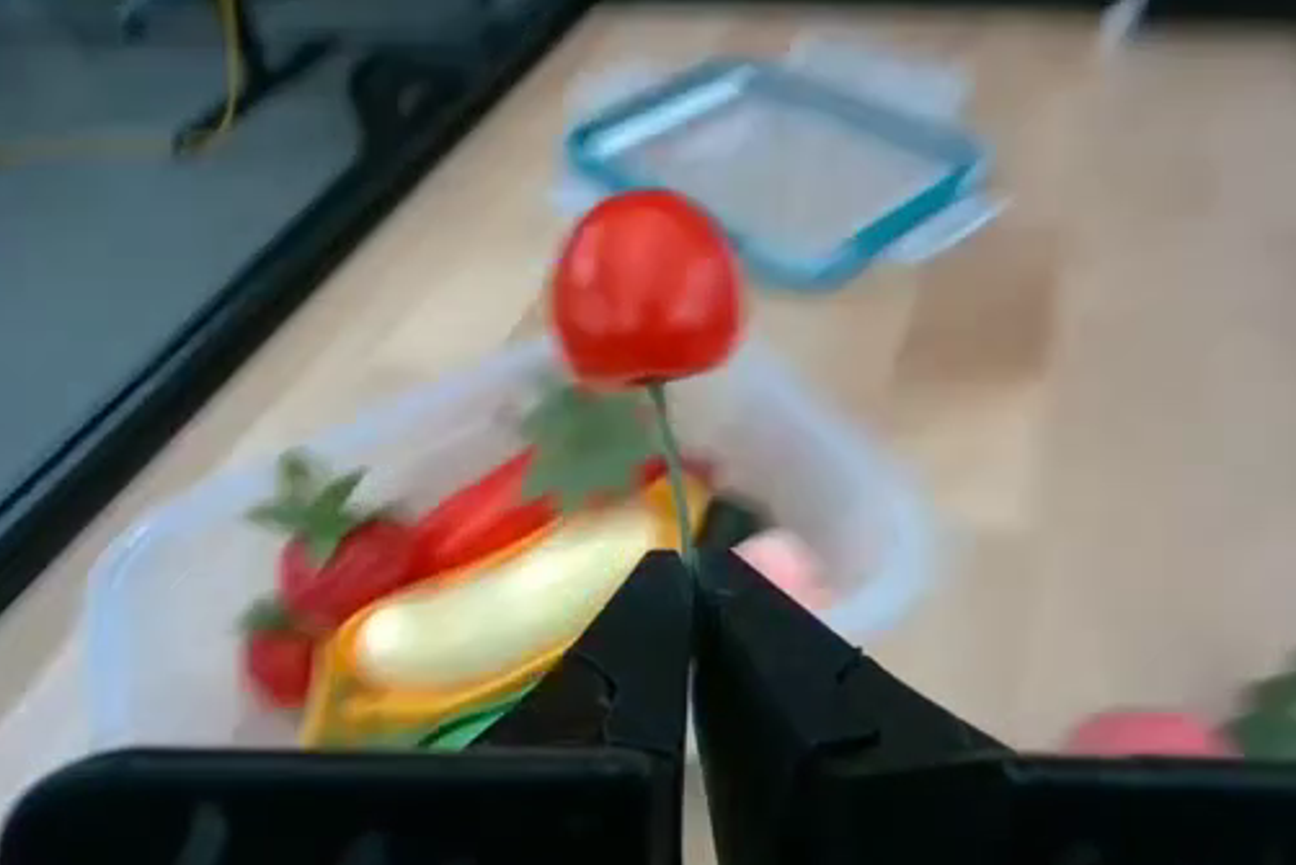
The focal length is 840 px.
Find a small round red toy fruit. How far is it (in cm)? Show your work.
Location: (646, 277)
Opposite edges: (634, 191), (655, 381)
Apparent size = sqrt((655 - 634)**2 + (381 - 191)**2) = 191 px
Actual size ~ 2.3 cm
Distance = focal length * actual size / apparent size = 840 * 2.3 / 191 = 10.1 cm
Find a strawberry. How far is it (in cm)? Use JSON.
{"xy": [349, 551], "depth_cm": 19.8}
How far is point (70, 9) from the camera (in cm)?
339.4
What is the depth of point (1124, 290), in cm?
29.3
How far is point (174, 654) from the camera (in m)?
0.197
